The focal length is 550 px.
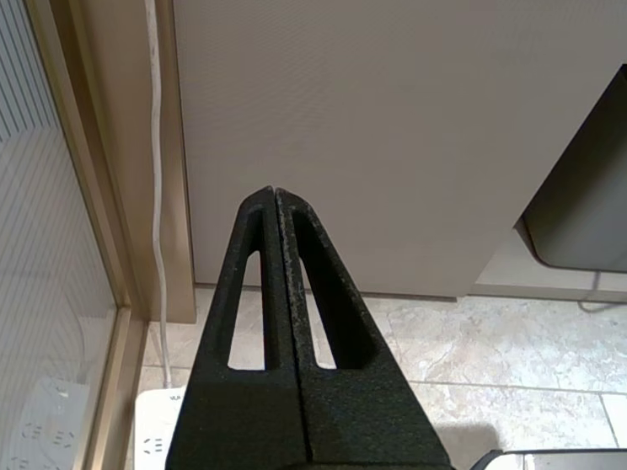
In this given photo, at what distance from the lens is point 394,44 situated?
48.8 centimetres

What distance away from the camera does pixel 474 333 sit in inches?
33.06

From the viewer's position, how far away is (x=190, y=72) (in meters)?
0.49

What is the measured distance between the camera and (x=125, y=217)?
0.58 meters

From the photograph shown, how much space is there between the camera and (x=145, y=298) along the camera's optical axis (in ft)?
2.32

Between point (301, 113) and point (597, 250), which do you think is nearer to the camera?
point (301, 113)

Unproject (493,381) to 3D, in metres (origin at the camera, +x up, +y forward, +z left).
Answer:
(-0.200, 0.798, -0.242)

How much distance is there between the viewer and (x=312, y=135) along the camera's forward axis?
0.57 meters

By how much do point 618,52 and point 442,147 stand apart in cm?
16.7

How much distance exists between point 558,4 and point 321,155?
0.25 m

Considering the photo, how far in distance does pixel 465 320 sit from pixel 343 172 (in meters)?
0.36

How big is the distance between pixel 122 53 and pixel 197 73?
0.09m

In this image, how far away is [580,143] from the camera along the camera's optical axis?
760 mm

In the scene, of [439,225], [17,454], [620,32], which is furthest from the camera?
[439,225]

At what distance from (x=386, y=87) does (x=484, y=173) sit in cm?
17.4

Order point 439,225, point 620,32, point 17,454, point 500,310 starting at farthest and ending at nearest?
1. point 500,310
2. point 439,225
3. point 620,32
4. point 17,454

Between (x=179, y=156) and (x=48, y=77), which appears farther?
(x=179, y=156)

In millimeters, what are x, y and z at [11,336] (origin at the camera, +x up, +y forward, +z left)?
(-70, 350, 207)

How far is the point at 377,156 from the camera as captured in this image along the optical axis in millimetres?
601

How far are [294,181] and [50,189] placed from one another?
29.2 cm

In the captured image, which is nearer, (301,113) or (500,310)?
(301,113)

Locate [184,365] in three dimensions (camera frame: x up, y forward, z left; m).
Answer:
(-0.183, 0.751, 0.181)

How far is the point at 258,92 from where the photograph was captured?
519 mm
